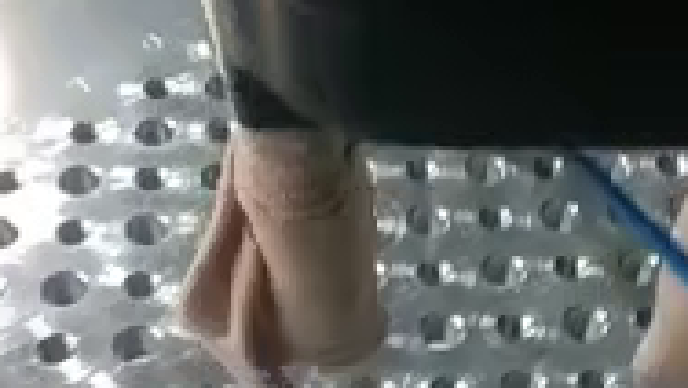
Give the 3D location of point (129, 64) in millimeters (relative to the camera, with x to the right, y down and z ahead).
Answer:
(-49, -30, 265)

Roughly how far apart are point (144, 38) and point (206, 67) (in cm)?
1.8

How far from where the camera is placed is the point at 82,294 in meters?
0.220

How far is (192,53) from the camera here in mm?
268

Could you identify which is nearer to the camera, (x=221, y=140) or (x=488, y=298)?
(x=488, y=298)

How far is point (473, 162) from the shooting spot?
0.244m

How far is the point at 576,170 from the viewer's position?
242 mm

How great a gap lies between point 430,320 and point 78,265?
0.228ft

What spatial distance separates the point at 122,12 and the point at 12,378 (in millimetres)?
105

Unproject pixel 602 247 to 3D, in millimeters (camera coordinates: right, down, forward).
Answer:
(54, 11, 227)

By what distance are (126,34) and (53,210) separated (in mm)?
57

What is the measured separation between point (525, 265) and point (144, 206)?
79 mm

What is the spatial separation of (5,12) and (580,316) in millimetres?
155

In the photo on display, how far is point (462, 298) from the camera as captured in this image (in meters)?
0.218

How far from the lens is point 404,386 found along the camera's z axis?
20.4cm

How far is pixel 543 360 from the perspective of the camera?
20.8 centimetres

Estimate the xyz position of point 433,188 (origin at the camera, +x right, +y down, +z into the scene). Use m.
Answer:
(0.019, -0.001, 0.239)

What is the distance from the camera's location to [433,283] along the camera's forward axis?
22.2 cm

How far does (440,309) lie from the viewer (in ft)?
0.710
